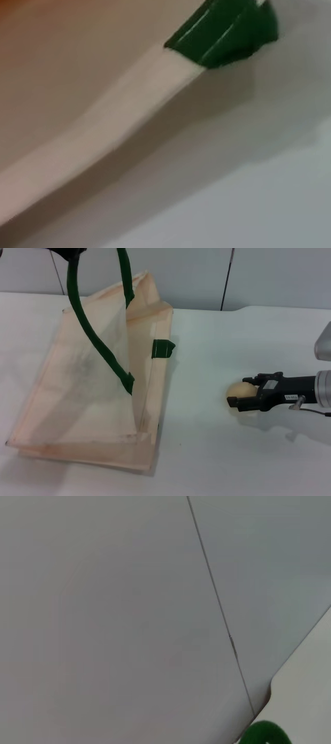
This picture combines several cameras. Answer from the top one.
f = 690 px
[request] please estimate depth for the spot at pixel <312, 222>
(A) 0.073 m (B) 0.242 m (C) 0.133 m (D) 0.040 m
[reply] (B) 0.242 m
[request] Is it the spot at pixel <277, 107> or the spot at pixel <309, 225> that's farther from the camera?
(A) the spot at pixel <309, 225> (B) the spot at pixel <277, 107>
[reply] (B) the spot at pixel <277, 107>
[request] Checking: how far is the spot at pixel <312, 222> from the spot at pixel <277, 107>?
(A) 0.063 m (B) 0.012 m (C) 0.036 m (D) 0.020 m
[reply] (A) 0.063 m
